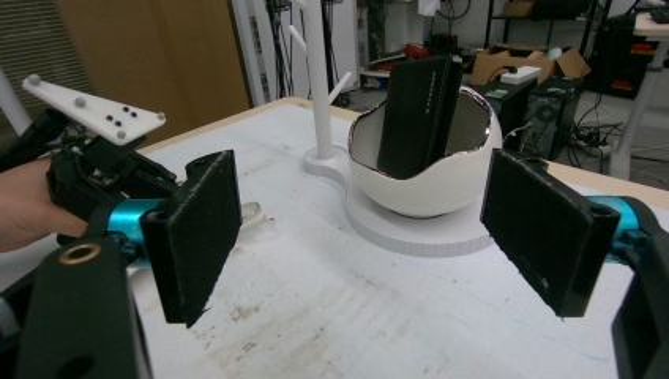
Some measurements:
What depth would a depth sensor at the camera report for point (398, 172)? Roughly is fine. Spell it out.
thirty-two centimetres
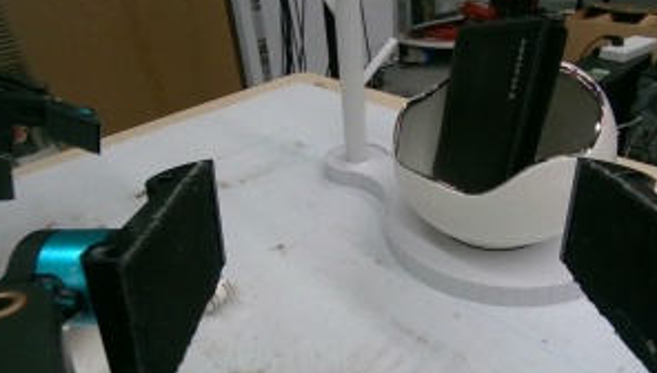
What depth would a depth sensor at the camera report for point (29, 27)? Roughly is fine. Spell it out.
one hundred sixty centimetres
